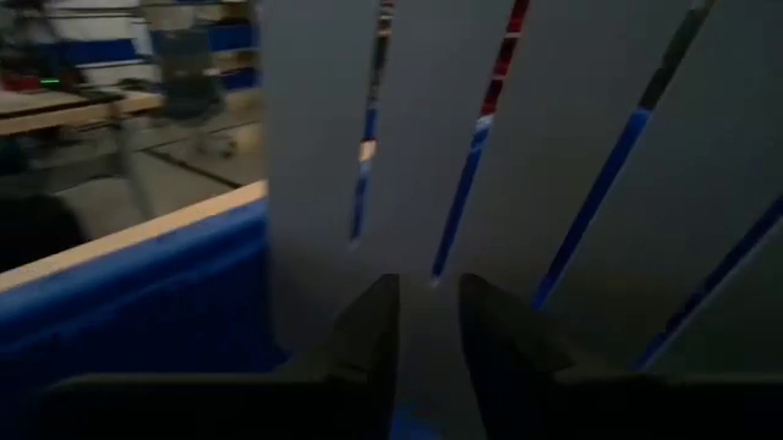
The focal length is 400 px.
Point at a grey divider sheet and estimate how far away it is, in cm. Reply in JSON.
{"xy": [697, 187], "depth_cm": 8.2}
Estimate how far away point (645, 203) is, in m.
0.087
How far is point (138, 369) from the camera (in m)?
0.158
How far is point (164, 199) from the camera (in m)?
2.737
